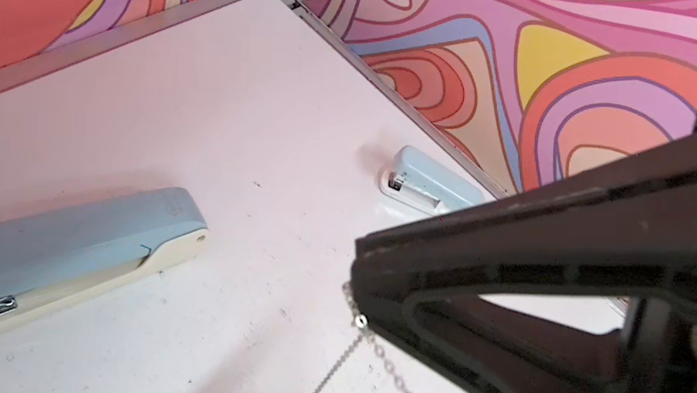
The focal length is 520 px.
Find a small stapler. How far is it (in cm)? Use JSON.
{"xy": [28, 266], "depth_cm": 30.6}
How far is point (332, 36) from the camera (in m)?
0.687
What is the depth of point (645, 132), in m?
0.548
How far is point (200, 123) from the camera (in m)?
0.482
